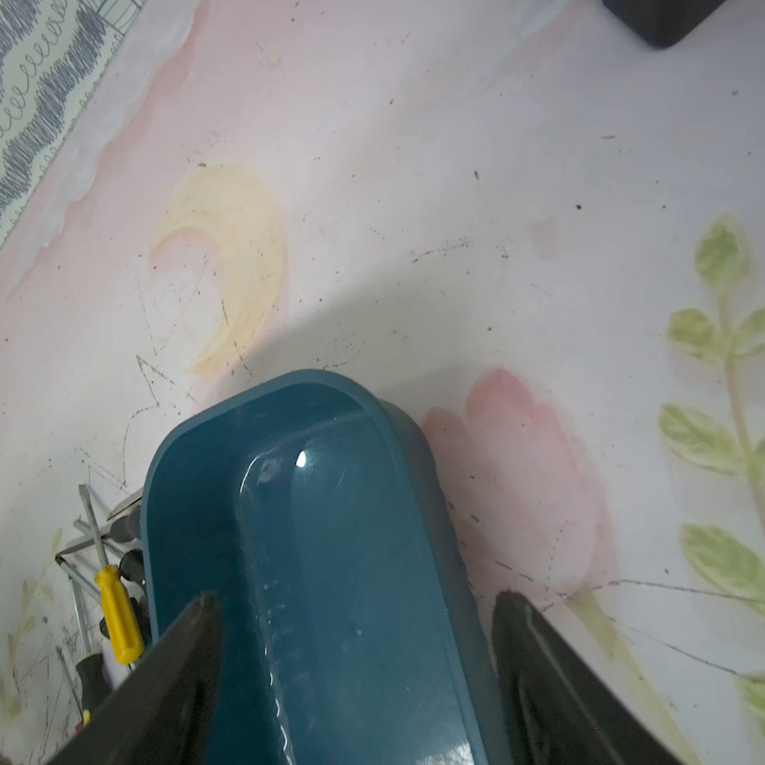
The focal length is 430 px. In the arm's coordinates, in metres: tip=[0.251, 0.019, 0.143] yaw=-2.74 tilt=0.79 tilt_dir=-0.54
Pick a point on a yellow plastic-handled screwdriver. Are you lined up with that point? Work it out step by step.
Yellow plastic-handled screwdriver: pixel (113, 596)
Going straight down, the gripper lands at: (493, 525)
Error right in the picture ≈ -0.255 m
Error up in the picture ≈ -0.064 m
Picture right, in the arm's axes = (cos(yaw), sin(yaw)) = (cos(-2.74), sin(-2.74)) = (-0.920, -0.391)
Picture up, in the arm's axes = (-sin(yaw), cos(yaw)) = (0.391, -0.920)
Move = error right · picture right + error up · picture up = -0.255 · (-0.920, -0.391) + (-0.064) · (0.391, -0.920) = (0.210, 0.159) m
Target = tip + move = (0.251, 0.019) + (0.210, 0.159) = (0.461, 0.178) m
Distance to move = √(0.210² + 0.159²) = 0.263 m
Lined up (within 0.02 m)? 0.263 ≥ 0.02, so no
